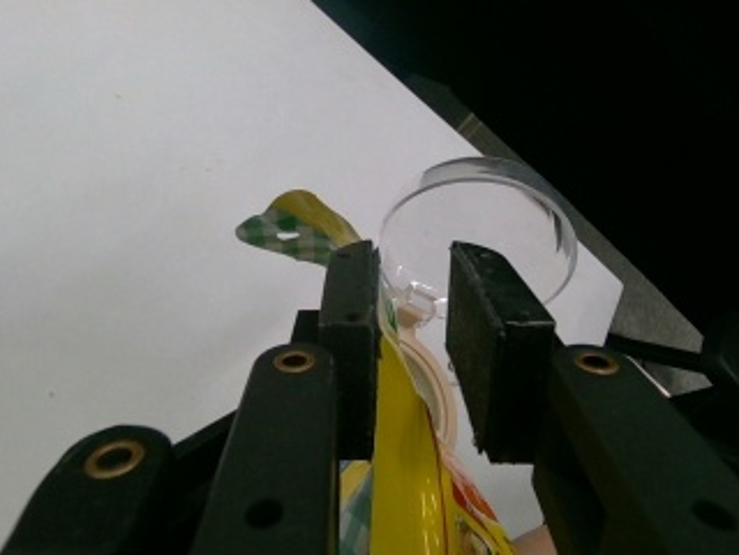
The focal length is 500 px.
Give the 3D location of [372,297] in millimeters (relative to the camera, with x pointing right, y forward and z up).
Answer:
(1, 89, -3)

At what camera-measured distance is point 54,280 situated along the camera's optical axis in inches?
10.44

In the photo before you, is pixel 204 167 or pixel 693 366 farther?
pixel 693 366

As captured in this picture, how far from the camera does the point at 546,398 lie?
0.260ft

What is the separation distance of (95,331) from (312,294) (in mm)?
128

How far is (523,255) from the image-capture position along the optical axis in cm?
20.6

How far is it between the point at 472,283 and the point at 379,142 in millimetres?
343

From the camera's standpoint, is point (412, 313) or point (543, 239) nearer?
point (543, 239)

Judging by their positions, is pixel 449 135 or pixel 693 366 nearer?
pixel 449 135

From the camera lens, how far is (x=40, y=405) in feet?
0.784

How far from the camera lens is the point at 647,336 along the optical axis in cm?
145.6

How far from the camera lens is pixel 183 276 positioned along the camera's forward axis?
11.71 inches

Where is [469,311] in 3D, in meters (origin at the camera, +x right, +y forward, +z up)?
(0.019, 0.095, -0.006)

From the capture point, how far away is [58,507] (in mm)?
52

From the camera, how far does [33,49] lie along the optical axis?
12.47 inches

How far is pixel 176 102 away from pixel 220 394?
0.206 m

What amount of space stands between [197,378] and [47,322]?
0.081 metres
